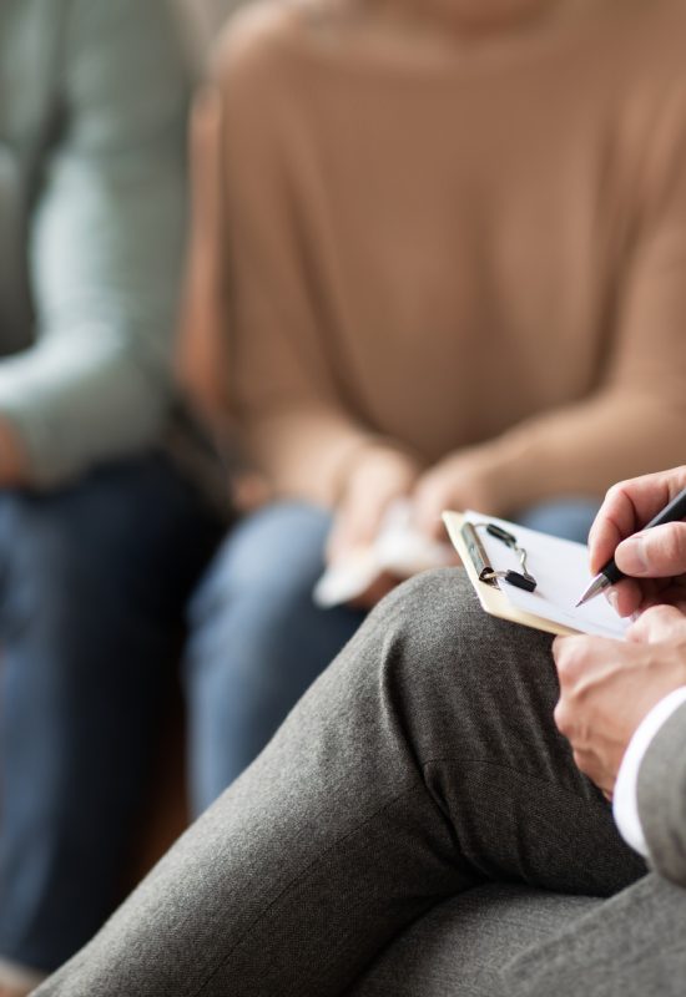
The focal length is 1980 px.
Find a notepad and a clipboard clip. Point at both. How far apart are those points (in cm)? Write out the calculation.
Notepad: at (546, 572), depth ≈ 162.2 cm
Clipboard clip: at (483, 560), depth ≈ 159.7 cm
Offset across the image ≈ 5.5 cm
Depth offset = 162.2 - 159.7 = 2.5 cm
Total distance = √(offset across the image² + depth offset²) = √(5.5² + 2.5²) = 6.0 cm
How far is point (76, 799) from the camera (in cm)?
237.7
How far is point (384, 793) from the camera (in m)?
1.587
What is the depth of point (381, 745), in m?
1.595
